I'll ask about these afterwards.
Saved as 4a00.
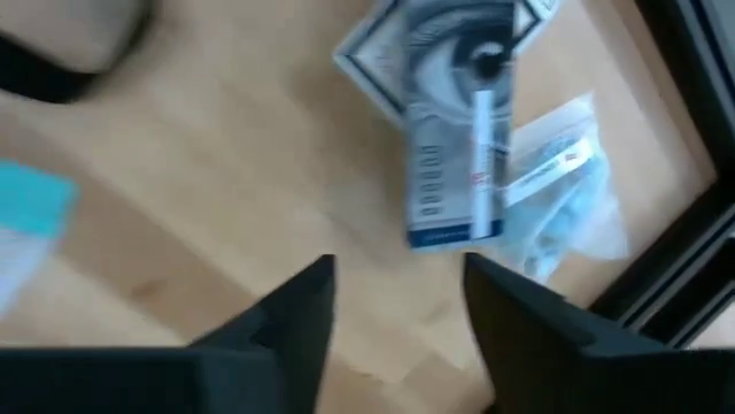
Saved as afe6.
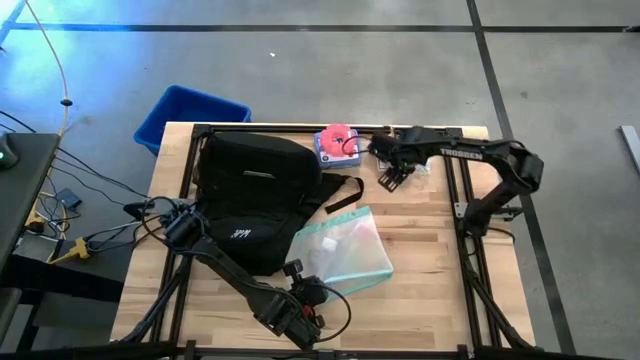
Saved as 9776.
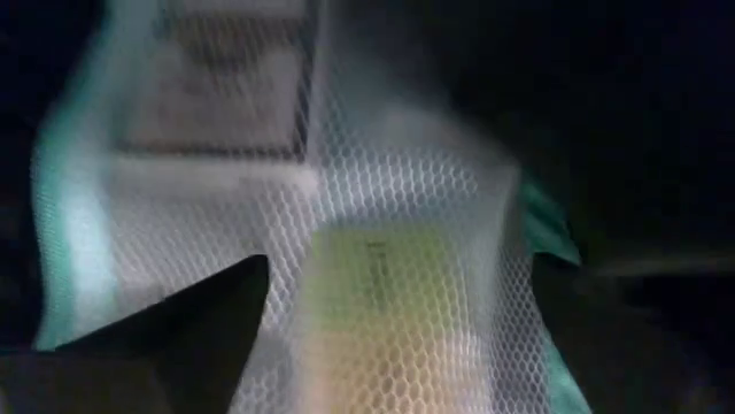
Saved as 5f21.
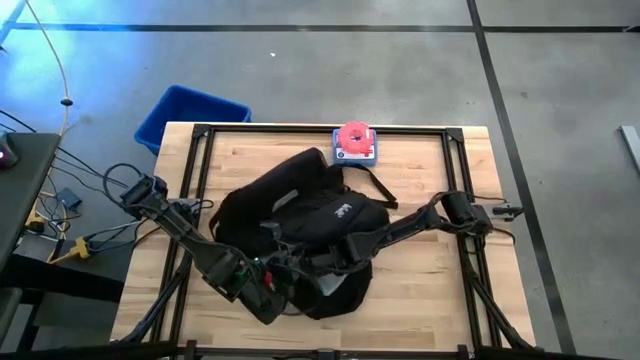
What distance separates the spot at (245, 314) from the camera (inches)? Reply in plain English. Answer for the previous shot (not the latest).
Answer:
About 3.5 inches.
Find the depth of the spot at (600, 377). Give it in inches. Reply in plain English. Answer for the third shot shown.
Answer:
Roughly 3.1 inches.
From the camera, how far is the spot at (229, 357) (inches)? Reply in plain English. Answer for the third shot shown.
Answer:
Maybe 3.3 inches.
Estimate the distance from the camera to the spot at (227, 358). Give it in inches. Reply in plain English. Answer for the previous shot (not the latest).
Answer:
I'd say 3.2 inches.
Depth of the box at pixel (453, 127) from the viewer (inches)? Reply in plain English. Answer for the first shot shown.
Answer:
Maybe 6.7 inches.
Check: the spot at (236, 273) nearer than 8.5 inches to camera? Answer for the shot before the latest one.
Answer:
yes
